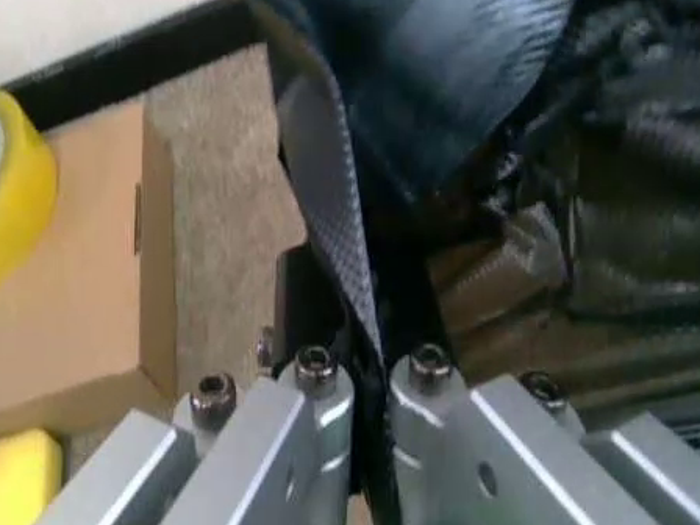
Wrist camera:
The spot at pixel (505,482) lies at roughly 7.8 cm from the camera.
When the spot at pixel (124,486) and the spot at pixel (250,153) are compared by distance to the camera, the closer is the spot at pixel (124,486).
Taking depth into account, the spot at pixel (32,283) and the spot at pixel (74,413) are 7.9 cm apart.
As far as I can tell, the spot at pixel (74,413) is 33.1 cm from the camera.
The spot at pixel (32,283) sits 34.4 cm from the camera.
